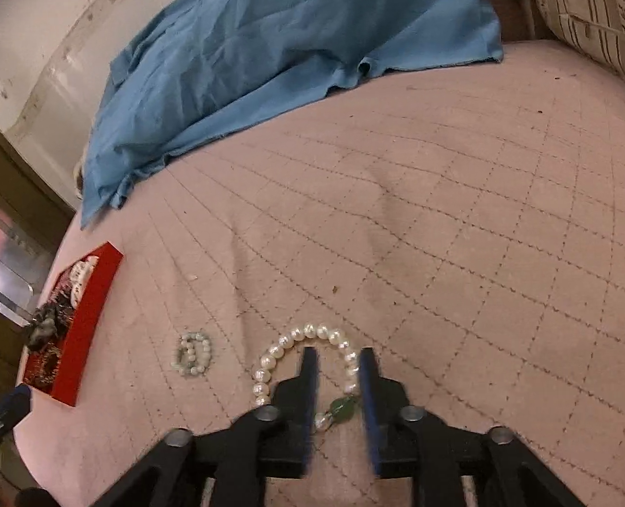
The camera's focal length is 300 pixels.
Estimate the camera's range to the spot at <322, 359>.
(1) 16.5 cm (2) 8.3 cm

(1) 16.5 cm

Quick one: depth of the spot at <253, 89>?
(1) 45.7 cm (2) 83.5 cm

(1) 45.7 cm

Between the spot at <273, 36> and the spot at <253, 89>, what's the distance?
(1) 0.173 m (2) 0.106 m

(2) 0.106 m

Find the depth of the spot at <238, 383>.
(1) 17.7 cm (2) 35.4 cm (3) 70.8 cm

(1) 17.7 cm

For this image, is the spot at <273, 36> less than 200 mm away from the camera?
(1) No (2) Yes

(1) No

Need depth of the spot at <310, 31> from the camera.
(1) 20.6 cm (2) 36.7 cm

(2) 36.7 cm

